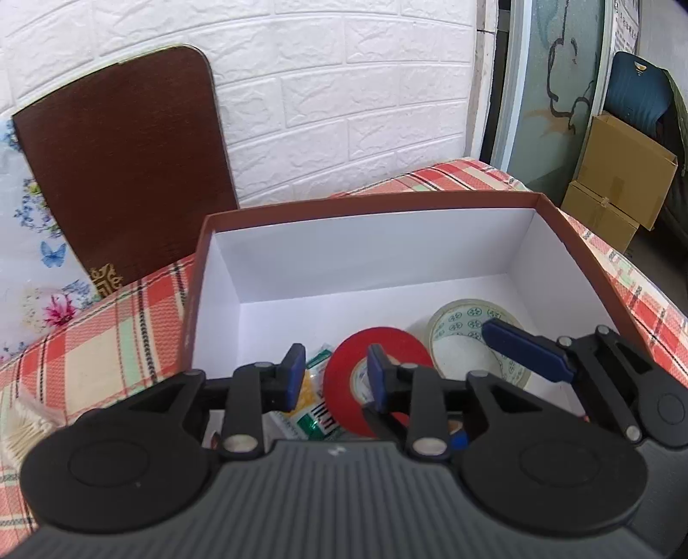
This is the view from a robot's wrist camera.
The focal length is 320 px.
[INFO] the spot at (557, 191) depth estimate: 102.3 cm.
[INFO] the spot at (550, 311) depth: 23.8 cm.
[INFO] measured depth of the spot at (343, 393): 19.3 cm.
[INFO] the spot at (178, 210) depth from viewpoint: 32.1 cm.
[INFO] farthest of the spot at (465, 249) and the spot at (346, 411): The spot at (465, 249).
